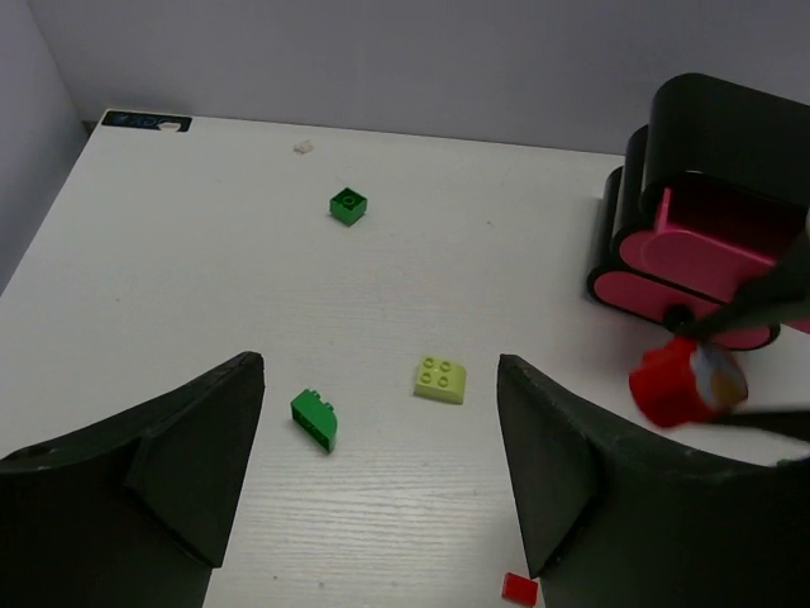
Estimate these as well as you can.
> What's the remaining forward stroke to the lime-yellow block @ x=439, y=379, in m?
0.156 metres
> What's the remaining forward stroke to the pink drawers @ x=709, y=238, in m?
0.207 metres
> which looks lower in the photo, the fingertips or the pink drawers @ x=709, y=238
The fingertips
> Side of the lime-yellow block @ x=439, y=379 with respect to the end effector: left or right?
Right
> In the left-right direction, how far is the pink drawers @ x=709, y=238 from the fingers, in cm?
25.0 centimetres right
